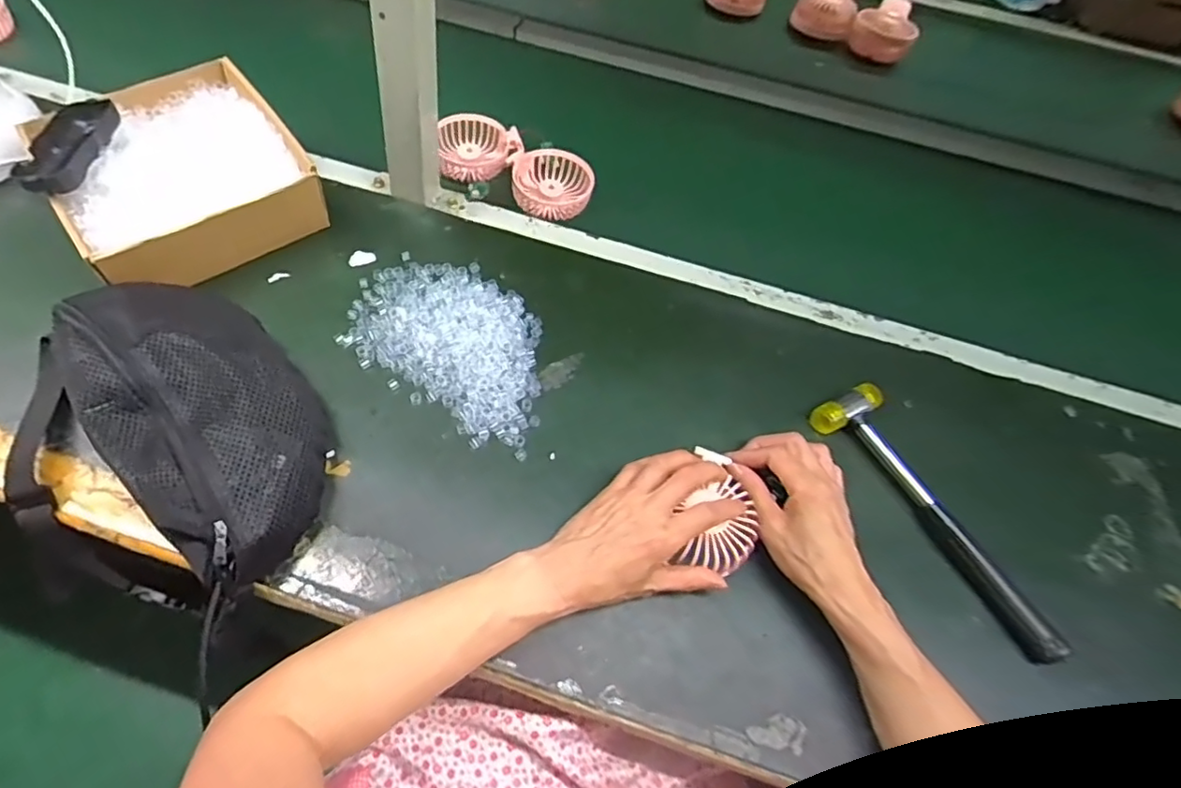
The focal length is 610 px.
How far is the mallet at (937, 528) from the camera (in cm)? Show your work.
Edges: (834, 398), (1070, 650)
Actual size ≈ 28.2 cm
Apparent size = √((1070 − 834)² + (650 − 398)²) = 345 px
Distance from the camera = focal length × actual size / apparent size = 610 × 28.2 / 345 = 49.9 cm
